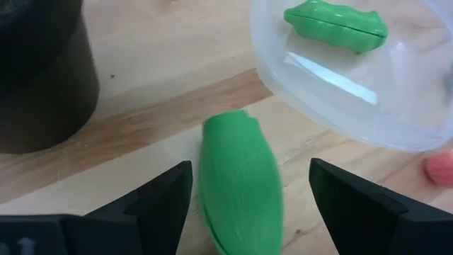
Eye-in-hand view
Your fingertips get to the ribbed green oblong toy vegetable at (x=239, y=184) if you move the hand 0.005m to the left, 0.008m down and 0.000m forward.
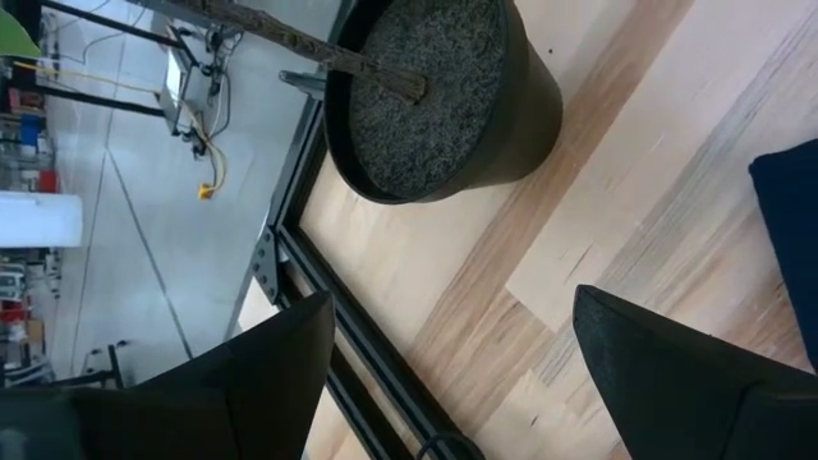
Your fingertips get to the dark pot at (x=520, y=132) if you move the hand 0.042m to the right, 0.033m up and 0.109m forward.
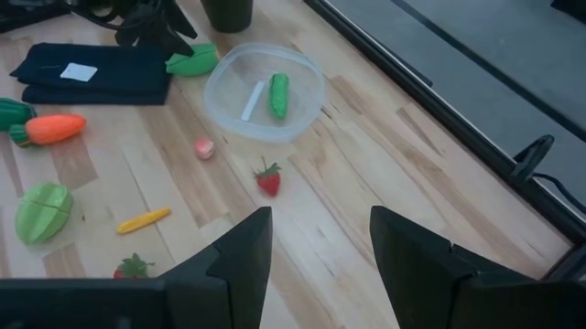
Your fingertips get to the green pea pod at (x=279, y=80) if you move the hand 0.034m to the left, 0.016m up and 0.398m forward.
